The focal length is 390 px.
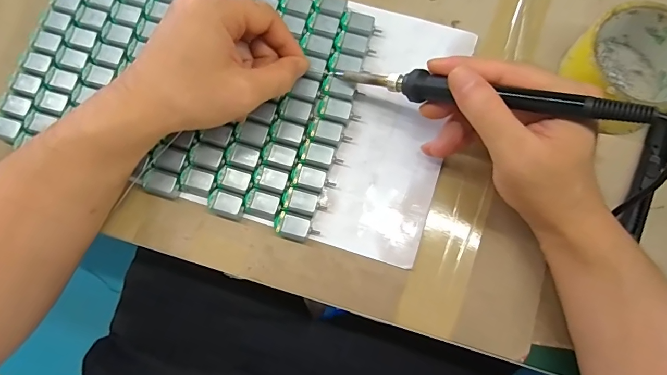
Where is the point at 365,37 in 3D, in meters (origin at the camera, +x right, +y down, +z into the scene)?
(0.027, -0.124, 0.325)

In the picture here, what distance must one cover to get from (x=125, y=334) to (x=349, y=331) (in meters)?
0.249

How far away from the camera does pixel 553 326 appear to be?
0.279 m

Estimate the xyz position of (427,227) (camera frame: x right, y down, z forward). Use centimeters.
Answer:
(7.3, 3.2, 30.1)

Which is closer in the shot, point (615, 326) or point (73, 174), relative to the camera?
point (615, 326)

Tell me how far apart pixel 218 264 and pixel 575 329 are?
259 mm

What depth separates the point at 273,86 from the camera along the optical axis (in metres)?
0.269

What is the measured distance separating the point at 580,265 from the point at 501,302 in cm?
7.0

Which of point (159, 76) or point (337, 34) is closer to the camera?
point (159, 76)

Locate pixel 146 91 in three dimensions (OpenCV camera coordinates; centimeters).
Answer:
(-11.3, -5.8, 24.6)

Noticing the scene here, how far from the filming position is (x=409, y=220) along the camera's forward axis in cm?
30.3

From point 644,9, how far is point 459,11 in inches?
5.34

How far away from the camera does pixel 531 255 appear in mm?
287

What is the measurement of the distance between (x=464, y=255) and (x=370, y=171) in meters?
0.098

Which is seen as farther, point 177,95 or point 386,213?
point 386,213

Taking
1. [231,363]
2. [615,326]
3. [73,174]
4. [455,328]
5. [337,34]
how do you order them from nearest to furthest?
1. [615,326]
2. [73,174]
3. [455,328]
4. [337,34]
5. [231,363]

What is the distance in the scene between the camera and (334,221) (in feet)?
1.005

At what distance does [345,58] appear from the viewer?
321 mm

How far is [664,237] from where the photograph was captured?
0.294 m

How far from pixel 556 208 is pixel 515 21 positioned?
187 millimetres

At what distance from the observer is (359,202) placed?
1.011 ft

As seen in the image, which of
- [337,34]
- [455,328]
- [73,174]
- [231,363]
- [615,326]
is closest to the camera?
[615,326]

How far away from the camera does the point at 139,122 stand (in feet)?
0.823
